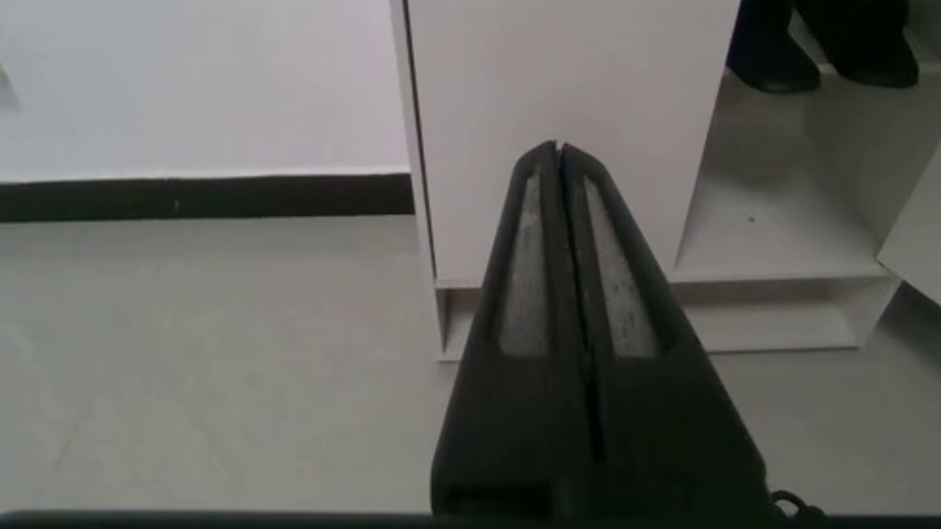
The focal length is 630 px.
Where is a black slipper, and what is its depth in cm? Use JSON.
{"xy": [851, 4], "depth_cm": 59.2}
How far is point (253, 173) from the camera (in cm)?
82.9
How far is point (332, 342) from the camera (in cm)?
72.1
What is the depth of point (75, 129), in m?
0.781
